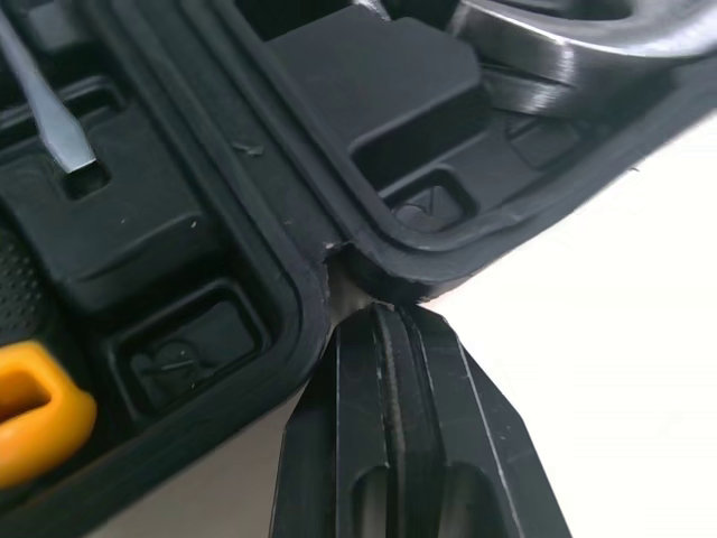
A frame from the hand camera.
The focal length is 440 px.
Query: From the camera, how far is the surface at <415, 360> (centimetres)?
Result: 7.1 centimeters.
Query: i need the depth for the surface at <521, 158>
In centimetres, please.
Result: 10.4 centimeters.
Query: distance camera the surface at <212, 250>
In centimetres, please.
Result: 8.5 centimeters.
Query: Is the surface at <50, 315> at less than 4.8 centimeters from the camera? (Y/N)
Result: N.
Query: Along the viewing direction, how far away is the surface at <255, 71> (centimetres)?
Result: 9.0 centimeters.
